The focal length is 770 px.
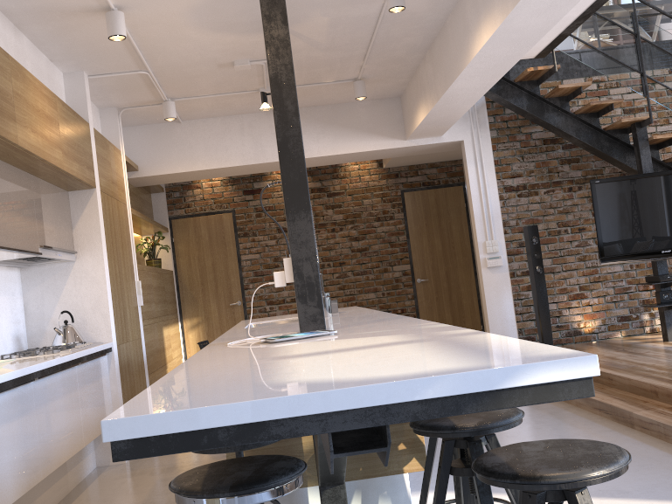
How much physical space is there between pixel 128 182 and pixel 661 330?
5.28 m

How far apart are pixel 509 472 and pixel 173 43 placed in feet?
14.3

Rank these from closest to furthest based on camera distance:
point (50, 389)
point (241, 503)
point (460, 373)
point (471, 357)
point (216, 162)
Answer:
point (460, 373) → point (471, 357) → point (241, 503) → point (50, 389) → point (216, 162)

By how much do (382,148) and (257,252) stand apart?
2.38 metres

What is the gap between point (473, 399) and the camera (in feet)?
4.23

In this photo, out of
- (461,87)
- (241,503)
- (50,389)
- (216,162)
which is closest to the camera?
(241,503)

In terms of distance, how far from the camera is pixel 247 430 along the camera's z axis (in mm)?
1261

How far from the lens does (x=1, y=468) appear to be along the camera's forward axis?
3.38 metres

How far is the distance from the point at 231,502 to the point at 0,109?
2.69 m

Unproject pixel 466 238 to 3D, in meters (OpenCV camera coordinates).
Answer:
(1.59, -0.17, 9.51)

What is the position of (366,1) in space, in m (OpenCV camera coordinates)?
(0.20, -1.62, 4.98)

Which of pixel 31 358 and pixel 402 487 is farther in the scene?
pixel 31 358

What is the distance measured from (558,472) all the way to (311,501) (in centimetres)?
167

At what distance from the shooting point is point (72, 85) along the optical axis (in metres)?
5.65

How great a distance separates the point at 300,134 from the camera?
2.99 m

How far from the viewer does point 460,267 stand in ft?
31.1

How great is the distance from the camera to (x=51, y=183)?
5.20 m

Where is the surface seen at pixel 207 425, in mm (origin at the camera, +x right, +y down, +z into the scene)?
(-207, 279, 1248)

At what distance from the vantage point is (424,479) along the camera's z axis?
2.98 meters

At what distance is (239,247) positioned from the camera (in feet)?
30.6

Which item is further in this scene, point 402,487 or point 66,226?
point 66,226

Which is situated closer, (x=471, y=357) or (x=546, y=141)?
(x=471, y=357)

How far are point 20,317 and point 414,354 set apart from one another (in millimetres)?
4485
